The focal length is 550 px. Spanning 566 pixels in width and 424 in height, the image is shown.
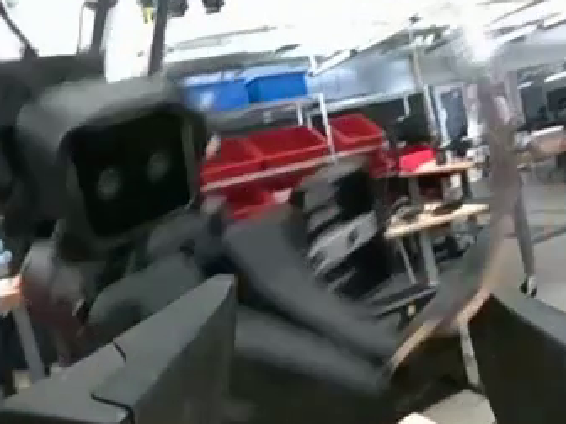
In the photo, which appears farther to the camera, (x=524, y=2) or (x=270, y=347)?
(x=524, y=2)

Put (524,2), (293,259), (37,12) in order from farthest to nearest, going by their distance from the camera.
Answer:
(524,2) → (37,12) → (293,259)

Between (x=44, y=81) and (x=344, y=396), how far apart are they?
171 mm

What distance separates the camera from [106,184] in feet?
0.591

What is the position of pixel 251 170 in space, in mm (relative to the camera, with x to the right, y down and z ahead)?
(-204, -277, 3656)

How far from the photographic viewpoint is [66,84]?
0.725 feet

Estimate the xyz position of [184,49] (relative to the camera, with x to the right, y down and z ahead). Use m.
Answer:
(-0.844, -1.402, 4.701)

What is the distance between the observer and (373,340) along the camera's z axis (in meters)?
0.132

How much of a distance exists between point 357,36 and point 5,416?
5184 mm

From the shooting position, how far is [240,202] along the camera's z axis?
3.661 meters

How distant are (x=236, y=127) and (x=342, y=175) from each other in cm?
358.4

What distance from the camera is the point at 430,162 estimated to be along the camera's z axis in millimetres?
4267

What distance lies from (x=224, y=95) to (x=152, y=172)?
140.84 inches

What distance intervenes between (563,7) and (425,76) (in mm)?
1334

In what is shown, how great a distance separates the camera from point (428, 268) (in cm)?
341.4

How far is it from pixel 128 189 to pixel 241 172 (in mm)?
3468

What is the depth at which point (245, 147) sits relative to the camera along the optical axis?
369.5 centimetres

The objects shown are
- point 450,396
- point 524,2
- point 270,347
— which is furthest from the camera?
point 524,2

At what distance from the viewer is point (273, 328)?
0.145 metres

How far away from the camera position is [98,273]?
192 millimetres

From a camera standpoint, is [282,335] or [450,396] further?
[450,396]

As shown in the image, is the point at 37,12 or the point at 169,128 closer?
the point at 169,128

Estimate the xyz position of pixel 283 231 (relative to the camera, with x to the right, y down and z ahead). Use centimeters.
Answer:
(0.0, 0.6, 18.5)
